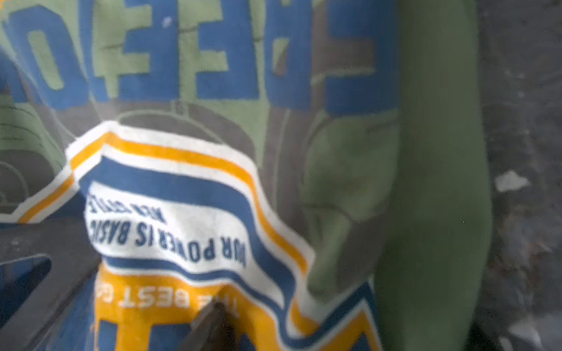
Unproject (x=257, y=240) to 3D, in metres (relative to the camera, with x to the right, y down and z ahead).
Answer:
(-0.005, 0.013, 0.090)

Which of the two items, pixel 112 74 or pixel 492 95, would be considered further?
pixel 112 74

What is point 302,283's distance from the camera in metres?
0.082

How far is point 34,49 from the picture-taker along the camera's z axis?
0.108 m

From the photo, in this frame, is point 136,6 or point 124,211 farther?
point 124,211

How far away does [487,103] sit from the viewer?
3.01 inches

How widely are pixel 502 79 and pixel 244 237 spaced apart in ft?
0.227

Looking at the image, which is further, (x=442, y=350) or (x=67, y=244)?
(x=67, y=244)

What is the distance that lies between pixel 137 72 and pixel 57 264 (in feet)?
0.249

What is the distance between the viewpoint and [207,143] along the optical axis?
0.092 metres

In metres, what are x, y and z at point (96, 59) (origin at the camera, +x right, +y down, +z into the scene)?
(-0.045, -0.028, 0.097)

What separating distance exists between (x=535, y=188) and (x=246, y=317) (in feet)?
0.236

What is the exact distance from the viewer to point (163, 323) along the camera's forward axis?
0.109 meters

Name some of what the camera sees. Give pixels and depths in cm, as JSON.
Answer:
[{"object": "green cloth", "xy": [178, 19], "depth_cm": 8.2}]

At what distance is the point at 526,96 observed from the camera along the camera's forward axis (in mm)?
71

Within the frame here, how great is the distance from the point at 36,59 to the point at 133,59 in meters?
0.036

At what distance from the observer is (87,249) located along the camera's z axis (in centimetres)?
13.7

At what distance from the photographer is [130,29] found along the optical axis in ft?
0.290
